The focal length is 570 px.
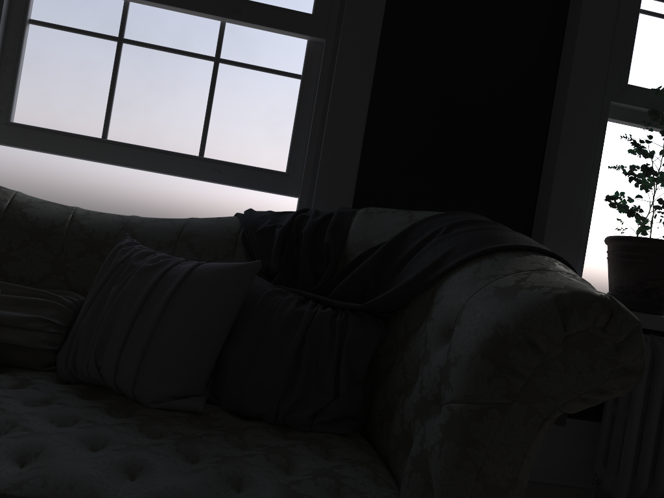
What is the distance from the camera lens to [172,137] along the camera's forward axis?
2.60 meters

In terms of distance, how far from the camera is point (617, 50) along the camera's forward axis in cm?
278

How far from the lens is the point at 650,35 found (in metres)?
2.83

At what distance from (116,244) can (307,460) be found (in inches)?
42.2

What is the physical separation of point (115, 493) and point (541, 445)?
2.37 metres

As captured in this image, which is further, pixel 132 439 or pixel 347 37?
pixel 347 37

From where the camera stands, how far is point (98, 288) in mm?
1719

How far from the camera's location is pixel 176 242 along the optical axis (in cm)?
200

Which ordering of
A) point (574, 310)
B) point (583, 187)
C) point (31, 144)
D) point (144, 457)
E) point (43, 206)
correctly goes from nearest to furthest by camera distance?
1. point (574, 310)
2. point (144, 457)
3. point (43, 206)
4. point (31, 144)
5. point (583, 187)

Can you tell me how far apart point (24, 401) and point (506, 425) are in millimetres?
1165

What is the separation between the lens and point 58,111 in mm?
2536

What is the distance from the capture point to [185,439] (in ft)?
4.36

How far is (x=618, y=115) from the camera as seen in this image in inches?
112

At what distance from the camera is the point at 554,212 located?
8.95 ft

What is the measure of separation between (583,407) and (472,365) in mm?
225

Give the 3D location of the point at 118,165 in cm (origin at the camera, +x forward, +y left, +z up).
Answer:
(255, 95, 42)

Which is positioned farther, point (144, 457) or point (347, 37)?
point (347, 37)

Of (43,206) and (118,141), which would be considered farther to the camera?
(118,141)

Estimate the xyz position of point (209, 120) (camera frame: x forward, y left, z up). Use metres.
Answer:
(2.61, 0.56, 0.64)

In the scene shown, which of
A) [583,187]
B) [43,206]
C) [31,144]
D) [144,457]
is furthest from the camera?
[583,187]

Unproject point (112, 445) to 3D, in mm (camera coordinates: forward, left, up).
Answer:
(1253, 478, -402)

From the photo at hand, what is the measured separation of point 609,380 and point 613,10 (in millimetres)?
2312

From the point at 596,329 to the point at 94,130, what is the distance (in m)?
2.25
